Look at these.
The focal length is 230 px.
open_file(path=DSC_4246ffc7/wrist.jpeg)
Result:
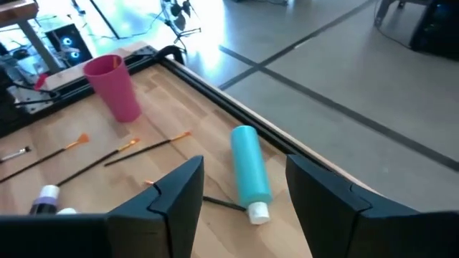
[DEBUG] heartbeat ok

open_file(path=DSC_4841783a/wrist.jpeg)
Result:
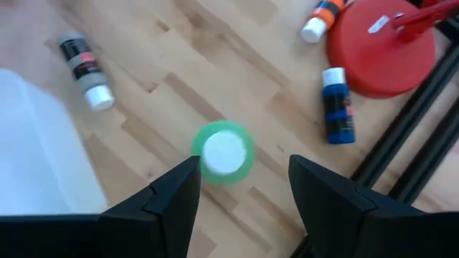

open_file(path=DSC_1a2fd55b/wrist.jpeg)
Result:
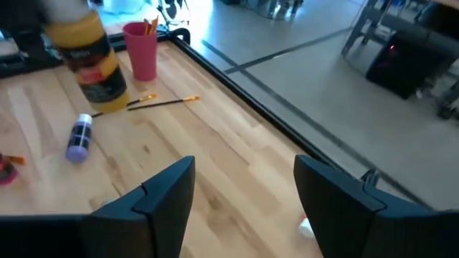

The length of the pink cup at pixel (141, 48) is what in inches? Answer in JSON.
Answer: {"value_in": 5.6}
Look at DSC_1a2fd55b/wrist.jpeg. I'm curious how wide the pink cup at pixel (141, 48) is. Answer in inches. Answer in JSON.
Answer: {"value_in": 2.6}
